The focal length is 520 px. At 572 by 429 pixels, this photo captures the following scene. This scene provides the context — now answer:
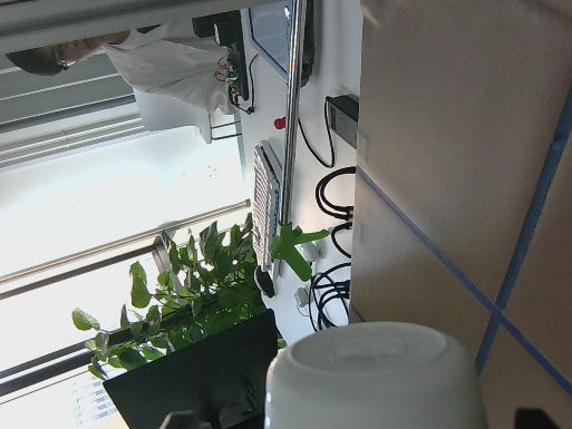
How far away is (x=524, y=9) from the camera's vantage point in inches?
12.42

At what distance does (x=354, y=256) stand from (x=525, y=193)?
34.3 centimetres

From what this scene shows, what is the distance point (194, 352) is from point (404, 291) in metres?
0.49

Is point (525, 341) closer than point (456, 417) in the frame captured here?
No

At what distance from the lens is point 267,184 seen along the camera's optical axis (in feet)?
3.69

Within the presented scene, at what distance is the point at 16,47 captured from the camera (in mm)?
355

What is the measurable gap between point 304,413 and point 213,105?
1.56 m

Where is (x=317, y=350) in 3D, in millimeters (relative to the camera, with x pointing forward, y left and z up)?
(144, -9, -38)

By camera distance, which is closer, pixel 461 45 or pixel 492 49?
pixel 492 49

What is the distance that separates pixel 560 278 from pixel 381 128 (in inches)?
9.09

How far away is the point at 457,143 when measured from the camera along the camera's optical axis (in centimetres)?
41.3

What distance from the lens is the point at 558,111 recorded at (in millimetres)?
314

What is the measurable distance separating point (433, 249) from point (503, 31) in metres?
0.22

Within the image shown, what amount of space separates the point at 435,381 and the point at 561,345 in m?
0.30

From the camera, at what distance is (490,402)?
48.1 centimetres

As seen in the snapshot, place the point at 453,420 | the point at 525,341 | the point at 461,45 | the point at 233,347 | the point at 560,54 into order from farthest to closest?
the point at 233,347 > the point at 525,341 > the point at 461,45 > the point at 560,54 > the point at 453,420

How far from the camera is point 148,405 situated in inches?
38.16

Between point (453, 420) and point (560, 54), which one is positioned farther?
point (560, 54)

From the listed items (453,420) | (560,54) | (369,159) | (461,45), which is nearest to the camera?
(453,420)

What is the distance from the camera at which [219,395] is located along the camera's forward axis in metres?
1.05

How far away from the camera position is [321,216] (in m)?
0.97

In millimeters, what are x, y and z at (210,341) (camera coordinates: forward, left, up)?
(935, 136, -229)

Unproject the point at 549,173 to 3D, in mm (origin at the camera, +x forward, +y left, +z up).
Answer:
(334, -173, 27)
